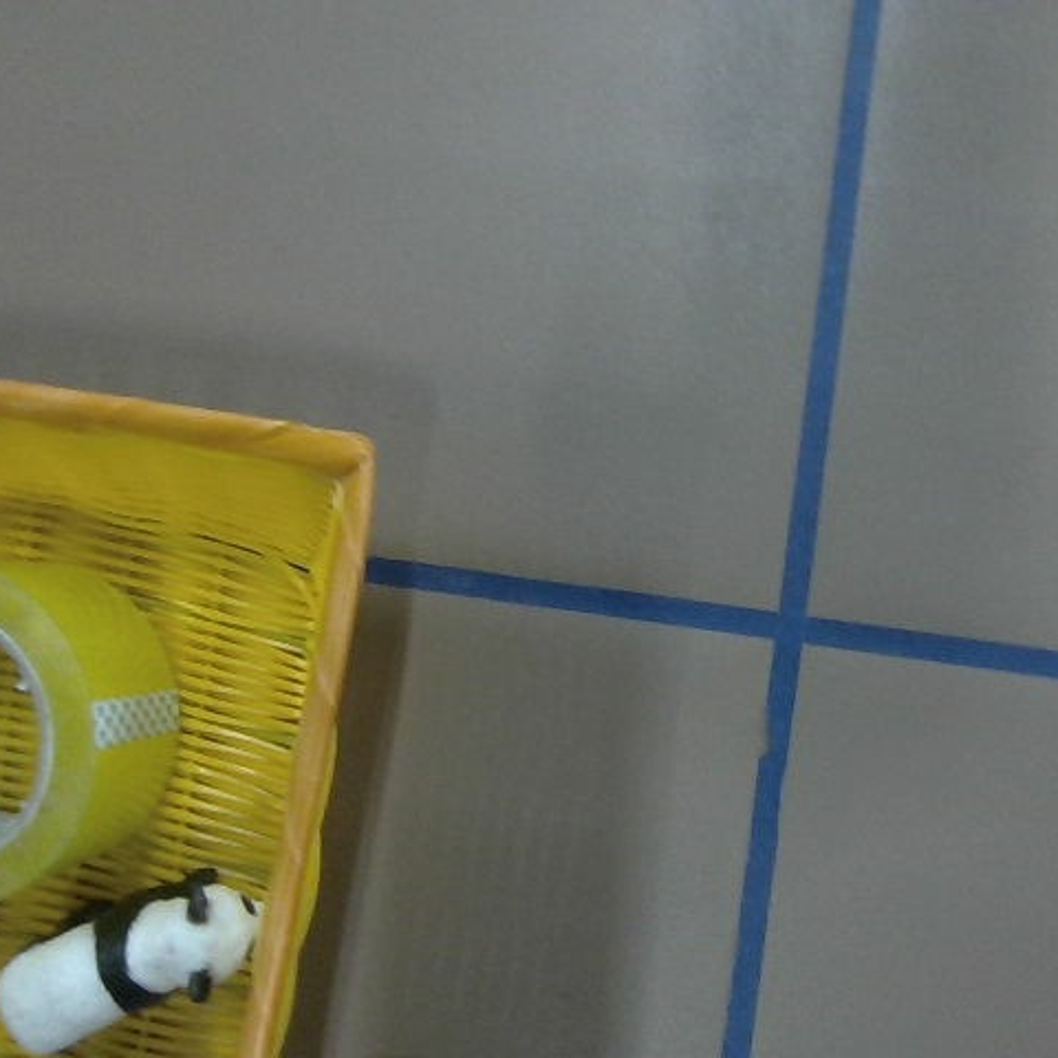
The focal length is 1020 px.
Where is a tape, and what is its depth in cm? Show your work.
Pixel: (91, 660)
Edge pixels: (57, 565), (57, 869)
Size in the image = 869 − 565 = 304 px
Physical size ≈ 10.1 cm
Distance = focal length × physical size / size in the image = 1020 × 10.1 / 304 = 33.9 cm
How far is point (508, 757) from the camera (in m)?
0.364
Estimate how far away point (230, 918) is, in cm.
33.0
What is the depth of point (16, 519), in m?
0.373
